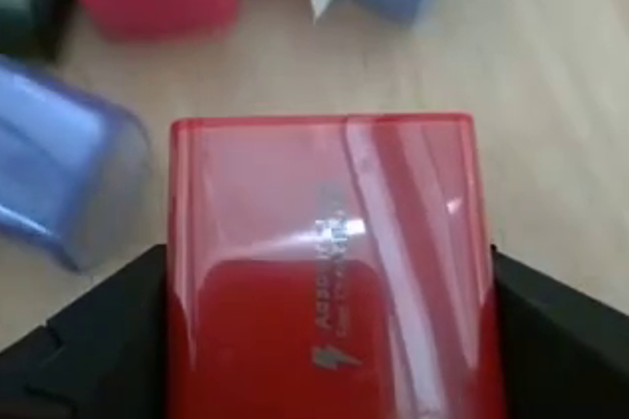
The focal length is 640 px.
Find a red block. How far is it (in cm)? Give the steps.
Position in the image: (338, 416)
Edge pixels: (169, 314), (495, 314)
Span in the image = 495 − 169 = 326 px
Actual span ≈ 4.3 cm
Distance = focal length × actual span / span in the image = 640 × 4.3 / 326 = 8.4 cm
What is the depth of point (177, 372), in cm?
8.2
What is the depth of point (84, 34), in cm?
14.0
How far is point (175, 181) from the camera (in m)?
0.090
